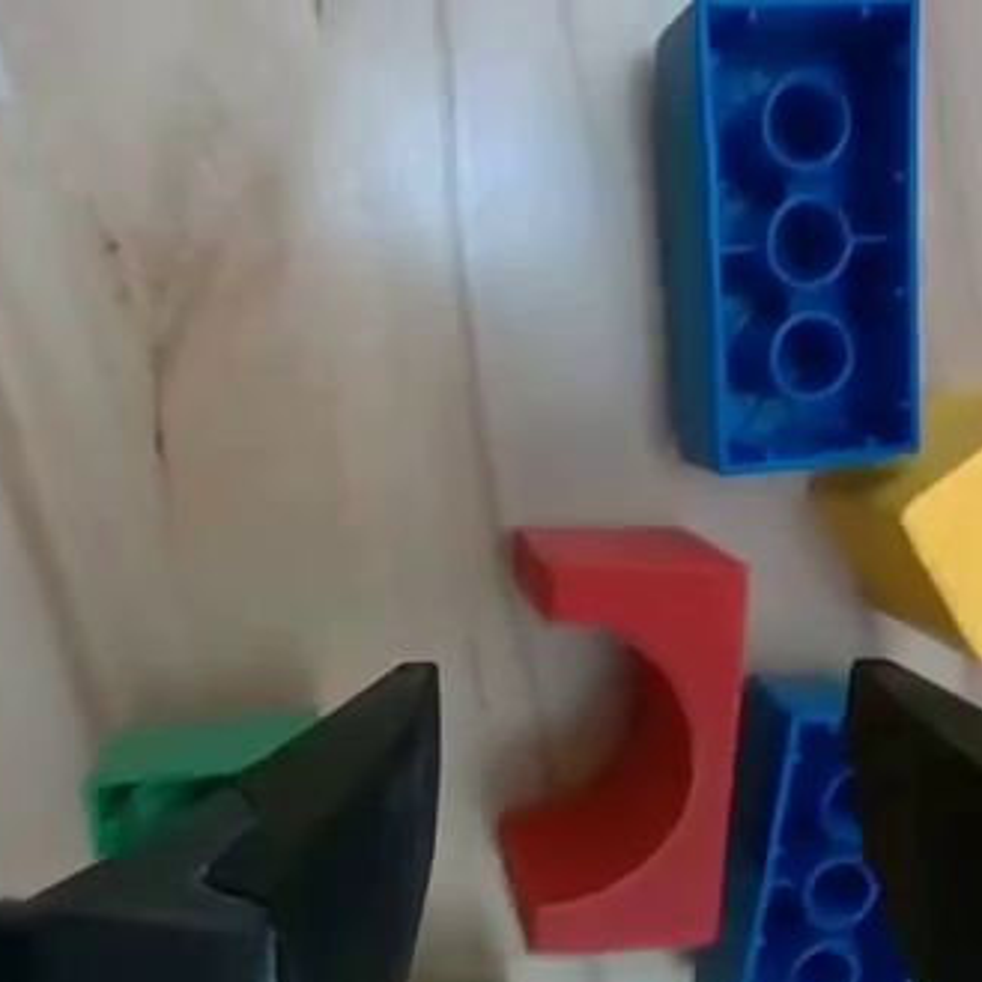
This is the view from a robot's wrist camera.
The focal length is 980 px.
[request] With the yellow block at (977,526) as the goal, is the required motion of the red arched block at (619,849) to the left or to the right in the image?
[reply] Right
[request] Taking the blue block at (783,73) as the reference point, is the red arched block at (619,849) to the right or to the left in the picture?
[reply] Left
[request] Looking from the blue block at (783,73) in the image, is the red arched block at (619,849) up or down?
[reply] Down
